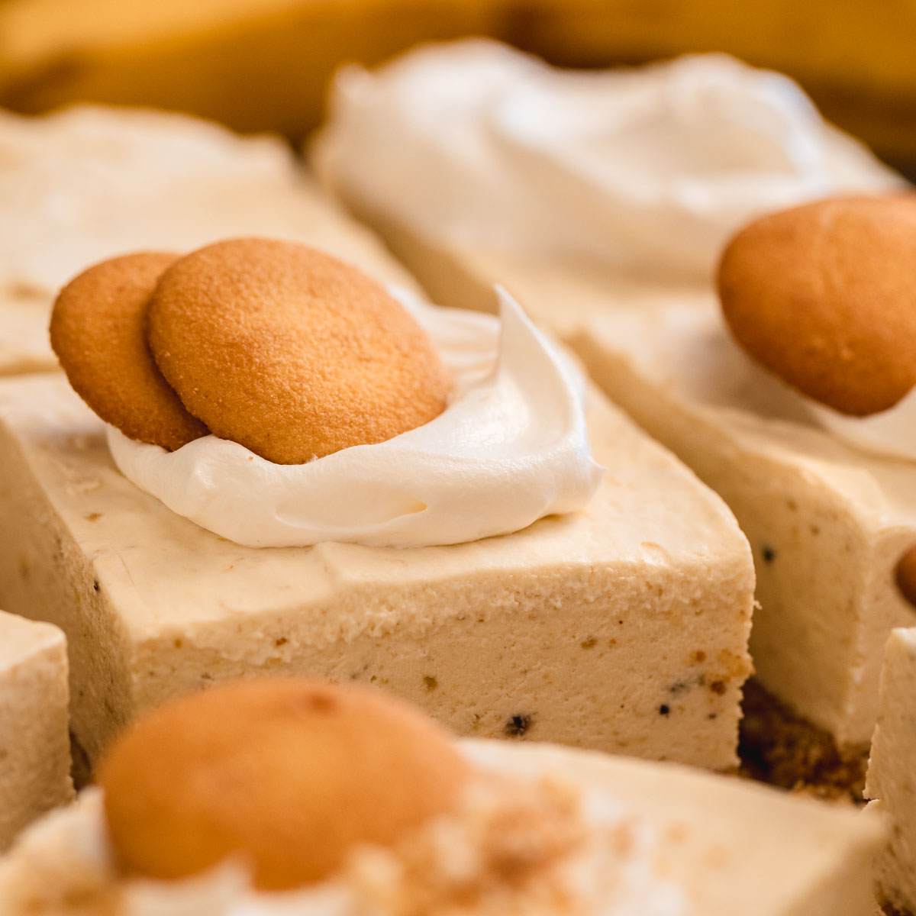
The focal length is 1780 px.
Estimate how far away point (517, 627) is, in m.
0.233
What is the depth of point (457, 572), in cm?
22.8
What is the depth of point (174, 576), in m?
0.226
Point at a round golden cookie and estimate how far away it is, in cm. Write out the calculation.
Location: (274, 780)
Edges: (106, 800), (463, 759)
Apparent size = √((463 - 106)² + (800 - 759)²) = 359 px
True size ≈ 3.7 cm
Distance = focal length × true size / apparent size = 1780 × 3.7 / 359 = 18.3 cm
